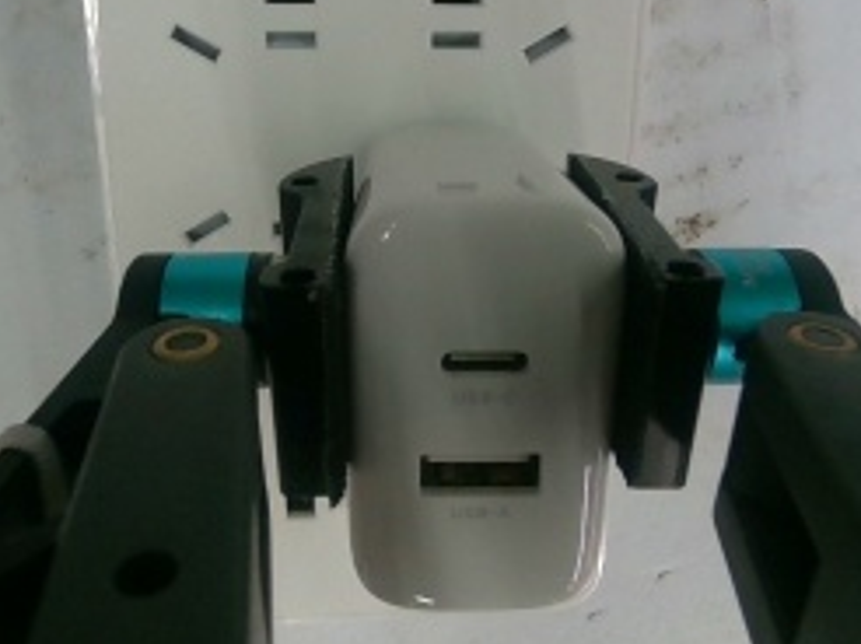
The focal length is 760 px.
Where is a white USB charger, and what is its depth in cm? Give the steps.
Pixel: (474, 386)
Opposite edges: (355, 365), (614, 365)
Size in pixels = 614 - 355 = 259 px
True size: about 3.0 cm
Depth = focal length * true size / size in pixels = 760 * 3.0 / 259 = 8.8 cm
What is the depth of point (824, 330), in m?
0.077
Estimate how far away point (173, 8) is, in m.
0.113
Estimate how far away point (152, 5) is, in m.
0.113
